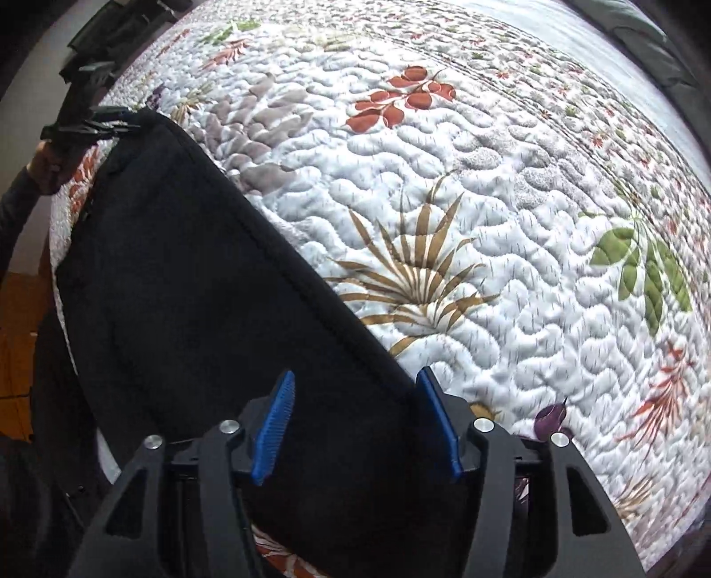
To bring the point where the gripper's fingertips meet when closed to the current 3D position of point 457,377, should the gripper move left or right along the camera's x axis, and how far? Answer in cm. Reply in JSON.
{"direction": "right", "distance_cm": 5.5}

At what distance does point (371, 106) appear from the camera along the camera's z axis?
16.9 centimetres

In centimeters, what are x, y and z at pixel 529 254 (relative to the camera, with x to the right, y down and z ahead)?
(10.3, -2.9, 13.6)

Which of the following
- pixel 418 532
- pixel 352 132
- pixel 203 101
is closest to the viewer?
pixel 418 532

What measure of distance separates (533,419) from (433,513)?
80 millimetres

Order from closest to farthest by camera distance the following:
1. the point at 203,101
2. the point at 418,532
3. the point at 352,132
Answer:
the point at 418,532 < the point at 352,132 < the point at 203,101

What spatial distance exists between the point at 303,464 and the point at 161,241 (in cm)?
19.1

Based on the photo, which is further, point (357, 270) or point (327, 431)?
point (357, 270)

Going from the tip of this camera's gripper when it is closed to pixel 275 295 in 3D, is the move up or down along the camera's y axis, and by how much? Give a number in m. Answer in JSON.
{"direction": "up", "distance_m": 0.041}

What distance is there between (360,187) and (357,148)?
3.3 cm

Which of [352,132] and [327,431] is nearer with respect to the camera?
[327,431]

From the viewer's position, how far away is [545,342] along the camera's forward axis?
12.9 centimetres

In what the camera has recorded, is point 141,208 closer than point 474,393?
No

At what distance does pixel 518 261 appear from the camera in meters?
0.14

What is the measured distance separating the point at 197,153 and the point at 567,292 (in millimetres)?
299

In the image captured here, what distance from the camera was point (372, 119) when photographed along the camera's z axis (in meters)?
0.17

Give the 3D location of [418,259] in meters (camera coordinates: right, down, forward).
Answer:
(0.036, -0.025, 0.151)

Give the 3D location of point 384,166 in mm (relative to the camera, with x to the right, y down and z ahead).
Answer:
(19, -89, 161)

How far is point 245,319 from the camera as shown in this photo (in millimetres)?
151

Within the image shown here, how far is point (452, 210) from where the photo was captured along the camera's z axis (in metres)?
0.15

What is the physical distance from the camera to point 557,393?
12.4cm

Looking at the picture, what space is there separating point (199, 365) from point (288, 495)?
0.10 m

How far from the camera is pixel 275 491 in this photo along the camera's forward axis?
13.3 cm

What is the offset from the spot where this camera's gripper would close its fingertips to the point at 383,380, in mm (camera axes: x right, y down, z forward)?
(13, 2, 4)

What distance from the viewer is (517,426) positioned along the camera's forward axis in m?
0.13

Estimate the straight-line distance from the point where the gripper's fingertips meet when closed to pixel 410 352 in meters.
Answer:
0.04

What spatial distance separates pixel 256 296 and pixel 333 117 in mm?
146
